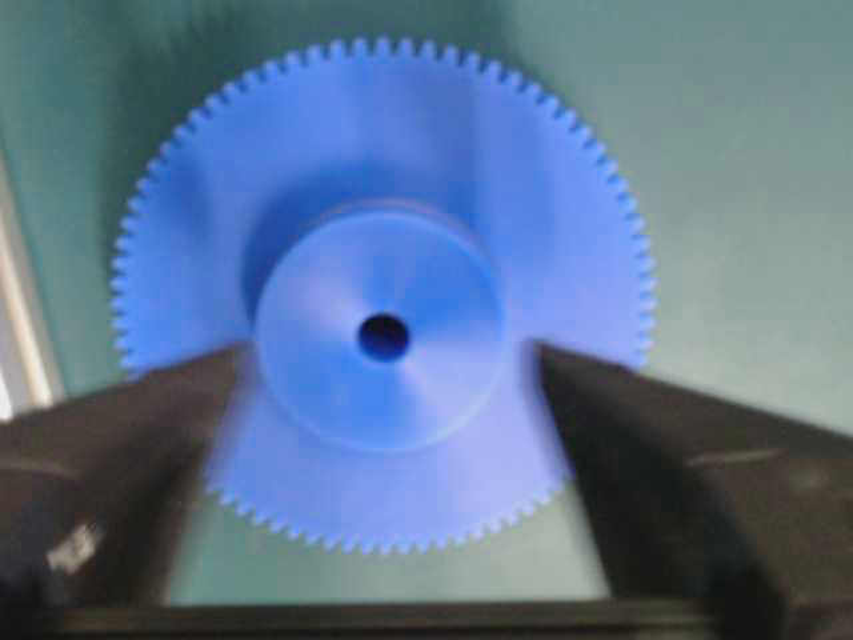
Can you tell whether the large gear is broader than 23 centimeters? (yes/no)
No

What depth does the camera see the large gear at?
Measured from the camera, the large gear is 18.7 centimeters away.

